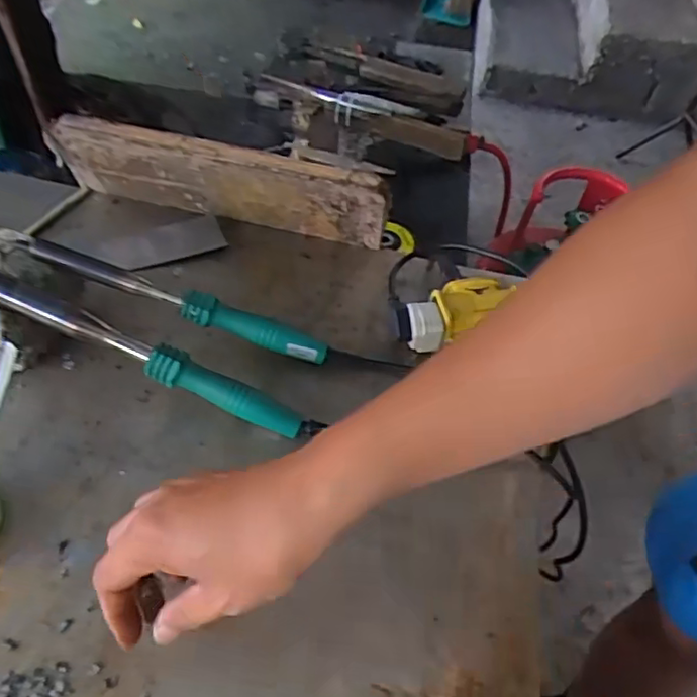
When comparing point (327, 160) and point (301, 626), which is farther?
point (327, 160)

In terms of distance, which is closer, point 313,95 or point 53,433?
point 53,433

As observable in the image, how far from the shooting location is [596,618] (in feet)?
3.927

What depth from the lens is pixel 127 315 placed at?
21.99 inches

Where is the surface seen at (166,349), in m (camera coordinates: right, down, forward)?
(-0.140, 0.000, 0.480)

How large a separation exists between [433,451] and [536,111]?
2.489 meters

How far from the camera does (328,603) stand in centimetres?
42.0

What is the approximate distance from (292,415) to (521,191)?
1837 millimetres

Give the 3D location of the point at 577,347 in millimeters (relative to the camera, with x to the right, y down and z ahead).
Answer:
(113, 0, 308)

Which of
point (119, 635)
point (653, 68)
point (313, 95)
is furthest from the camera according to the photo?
point (653, 68)

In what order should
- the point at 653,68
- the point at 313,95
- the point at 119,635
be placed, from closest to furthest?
the point at 119,635
the point at 313,95
the point at 653,68

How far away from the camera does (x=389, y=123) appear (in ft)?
3.081

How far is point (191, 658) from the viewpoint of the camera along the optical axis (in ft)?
1.291

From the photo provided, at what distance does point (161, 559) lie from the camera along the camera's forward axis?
0.308 m

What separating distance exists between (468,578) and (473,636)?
38 mm

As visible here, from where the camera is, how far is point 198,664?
0.392 meters

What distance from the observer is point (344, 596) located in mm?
424

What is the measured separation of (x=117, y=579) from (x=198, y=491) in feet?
0.206

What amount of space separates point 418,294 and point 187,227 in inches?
9.82

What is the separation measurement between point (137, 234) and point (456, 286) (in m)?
0.331

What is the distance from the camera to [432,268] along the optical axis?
641mm

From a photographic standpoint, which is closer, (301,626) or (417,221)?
(301,626)

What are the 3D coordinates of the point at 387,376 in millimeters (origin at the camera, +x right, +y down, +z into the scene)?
(34, 25, 553)
